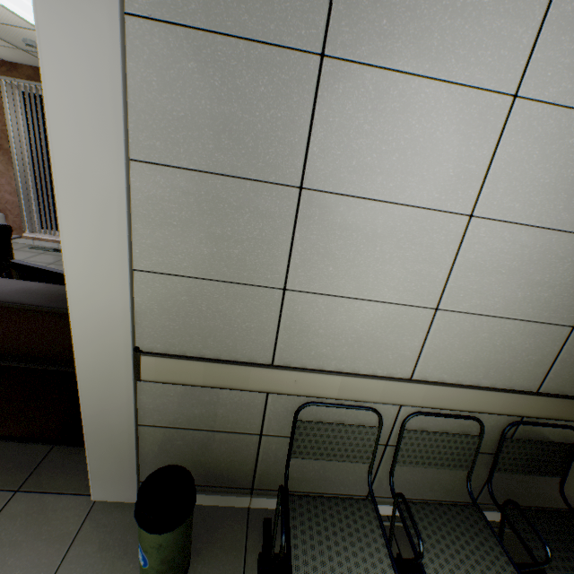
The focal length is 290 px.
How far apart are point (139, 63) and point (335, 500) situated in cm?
231

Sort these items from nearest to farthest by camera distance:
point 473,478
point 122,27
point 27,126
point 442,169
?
1. point 122,27
2. point 442,169
3. point 473,478
4. point 27,126

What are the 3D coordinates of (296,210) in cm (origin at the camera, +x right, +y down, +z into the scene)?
(4, -35, 131)

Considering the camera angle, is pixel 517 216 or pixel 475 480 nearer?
pixel 517 216

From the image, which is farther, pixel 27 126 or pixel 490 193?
pixel 27 126

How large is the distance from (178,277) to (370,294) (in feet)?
3.16

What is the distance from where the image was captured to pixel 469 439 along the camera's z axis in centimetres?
179

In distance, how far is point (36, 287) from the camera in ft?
6.31

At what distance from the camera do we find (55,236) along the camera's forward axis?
6.16 metres

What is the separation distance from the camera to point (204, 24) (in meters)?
1.05

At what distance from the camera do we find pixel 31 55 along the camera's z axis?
441cm

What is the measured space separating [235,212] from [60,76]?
79cm

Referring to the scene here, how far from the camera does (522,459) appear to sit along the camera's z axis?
6.06 ft

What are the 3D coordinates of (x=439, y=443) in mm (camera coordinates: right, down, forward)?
(941, 969, 1777)

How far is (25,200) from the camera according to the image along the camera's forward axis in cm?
579

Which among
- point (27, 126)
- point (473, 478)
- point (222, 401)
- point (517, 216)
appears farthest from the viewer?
point (27, 126)

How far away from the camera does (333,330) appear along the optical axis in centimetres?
154

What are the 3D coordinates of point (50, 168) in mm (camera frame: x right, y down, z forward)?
(-4809, -2418, 5840)

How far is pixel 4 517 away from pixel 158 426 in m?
1.07

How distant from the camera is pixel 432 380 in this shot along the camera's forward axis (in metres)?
1.69

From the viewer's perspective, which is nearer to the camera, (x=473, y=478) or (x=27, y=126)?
(x=473, y=478)

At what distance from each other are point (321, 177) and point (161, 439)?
1761 millimetres

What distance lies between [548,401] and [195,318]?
6.93ft
